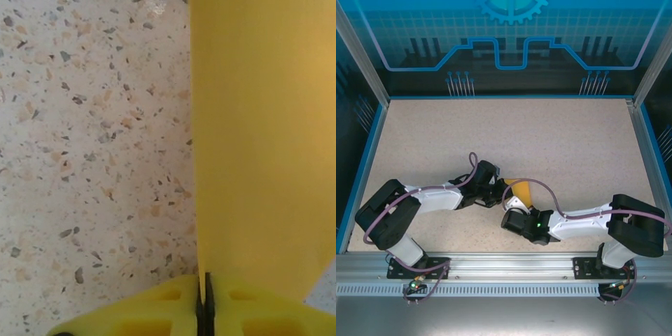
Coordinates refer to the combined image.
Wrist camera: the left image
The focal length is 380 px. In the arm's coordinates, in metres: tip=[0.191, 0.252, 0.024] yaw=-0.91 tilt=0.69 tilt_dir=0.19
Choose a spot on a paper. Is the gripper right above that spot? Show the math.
Paper: at (304, 103)
Where the gripper would land: (184, 283)
Offset right in the image ≈ 0.040 m
Offset up in the image ≈ 0.055 m
Image right, in the arm's axes = (cos(yaw), sin(yaw)) = (cos(-0.91), sin(-0.91)) = (0.614, -0.790)
Image up, in the arm's axes = (-sin(yaw), cos(yaw)) = (0.790, 0.614)
Move = offset right × image right + offset up × image up = 0.040 × (0.614, -0.790) + 0.055 × (0.790, 0.614) = (0.068, 0.002) m
Goal = tip + move = (0.191, 0.252) + (0.068, 0.002) = (0.259, 0.254) m
Distance to move = √(0.068² + 0.002²) = 0.068 m
Lined up (within 0.02 m)? 0.068 ≥ 0.02, so no
